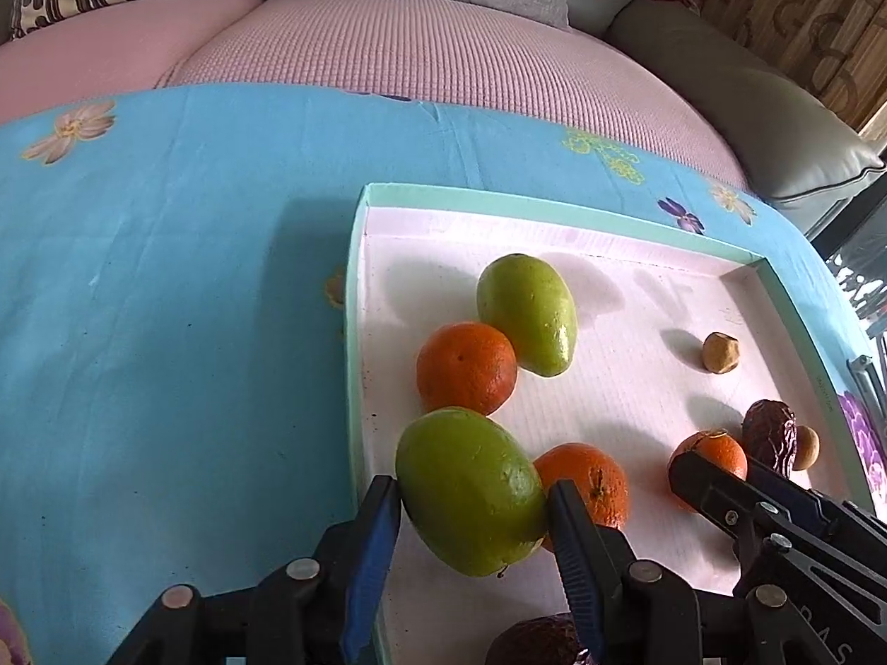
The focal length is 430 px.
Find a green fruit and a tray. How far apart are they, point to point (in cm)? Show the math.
Green fruit: at (471, 489), depth ≈ 10.4 cm
Tray: at (651, 288), depth ≈ 24.4 cm
Gap across the image ≈ 13.6 cm
Depth gap = 24.4 − 10.4 = 14.0 cm
Total distance = √(gap across the image² + depth gap²) = √(13.6² + 14.0²) = 19.5 cm
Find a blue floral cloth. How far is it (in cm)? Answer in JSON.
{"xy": [121, 339], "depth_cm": 13.8}
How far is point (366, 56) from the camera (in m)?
0.320
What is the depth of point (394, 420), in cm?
15.7
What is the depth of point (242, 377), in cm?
14.9
